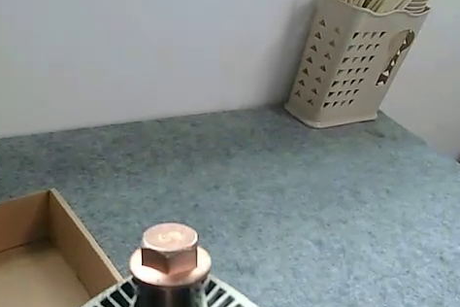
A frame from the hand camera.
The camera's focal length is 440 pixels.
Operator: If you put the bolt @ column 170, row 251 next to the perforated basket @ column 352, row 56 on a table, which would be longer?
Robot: The perforated basket
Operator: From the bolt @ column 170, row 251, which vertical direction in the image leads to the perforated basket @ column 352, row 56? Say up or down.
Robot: Up
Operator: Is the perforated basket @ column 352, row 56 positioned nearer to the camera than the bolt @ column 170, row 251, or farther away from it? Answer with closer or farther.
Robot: Farther
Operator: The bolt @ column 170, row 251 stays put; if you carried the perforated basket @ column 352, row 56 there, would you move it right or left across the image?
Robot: Left
